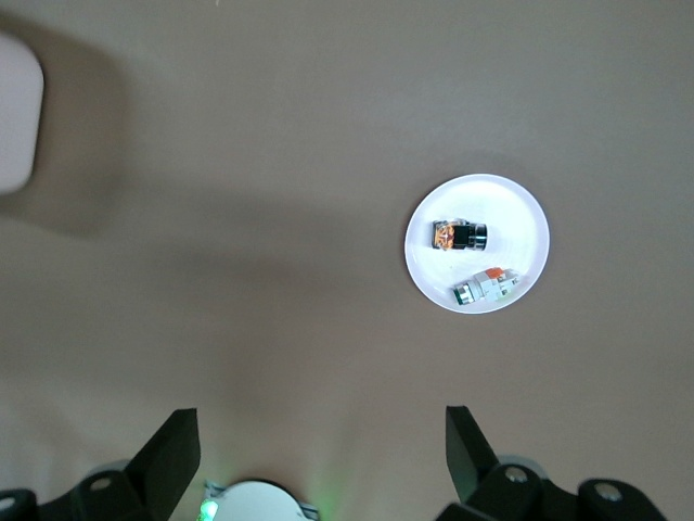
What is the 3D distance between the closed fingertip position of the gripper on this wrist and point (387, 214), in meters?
0.419

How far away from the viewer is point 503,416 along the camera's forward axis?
620mm

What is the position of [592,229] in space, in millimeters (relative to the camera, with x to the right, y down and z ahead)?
(319, -43, 546)

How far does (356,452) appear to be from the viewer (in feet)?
2.137

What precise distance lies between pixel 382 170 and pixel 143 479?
0.478 meters

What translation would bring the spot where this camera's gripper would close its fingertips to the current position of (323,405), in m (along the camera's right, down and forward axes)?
(-0.028, 0.157, 0.471)

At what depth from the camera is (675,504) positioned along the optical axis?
63.7cm

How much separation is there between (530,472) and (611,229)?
0.540m

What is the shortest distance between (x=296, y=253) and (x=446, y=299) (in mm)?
214

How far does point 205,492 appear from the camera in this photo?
0.689 meters

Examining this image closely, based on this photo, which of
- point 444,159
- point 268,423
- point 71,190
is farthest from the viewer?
point 268,423

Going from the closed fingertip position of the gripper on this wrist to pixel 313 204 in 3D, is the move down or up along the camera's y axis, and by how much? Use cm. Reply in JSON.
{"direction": "up", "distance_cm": 13.7}

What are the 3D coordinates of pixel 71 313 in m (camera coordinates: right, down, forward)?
(-0.417, 0.076, 0.623)

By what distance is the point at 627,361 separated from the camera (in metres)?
0.587

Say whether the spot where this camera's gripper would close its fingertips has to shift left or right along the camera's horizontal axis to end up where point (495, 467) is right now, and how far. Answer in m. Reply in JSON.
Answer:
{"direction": "right", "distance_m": 0.050}

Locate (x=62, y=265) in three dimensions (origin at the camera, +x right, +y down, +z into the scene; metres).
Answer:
(-0.418, 0.005, 0.605)

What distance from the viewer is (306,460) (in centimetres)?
66.1

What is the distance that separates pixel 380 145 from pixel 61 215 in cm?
45.6

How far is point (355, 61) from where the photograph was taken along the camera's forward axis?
516 mm

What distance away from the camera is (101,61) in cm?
53.3

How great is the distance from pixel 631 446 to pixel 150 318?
2.426ft

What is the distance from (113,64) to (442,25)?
0.418 m

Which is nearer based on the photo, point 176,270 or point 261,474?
point 176,270

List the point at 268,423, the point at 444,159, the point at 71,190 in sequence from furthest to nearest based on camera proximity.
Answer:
1. the point at 268,423
2. the point at 71,190
3. the point at 444,159

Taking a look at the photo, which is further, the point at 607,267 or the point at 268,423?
the point at 268,423

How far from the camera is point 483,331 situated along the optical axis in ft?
1.937

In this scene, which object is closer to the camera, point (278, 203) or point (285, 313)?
point (278, 203)
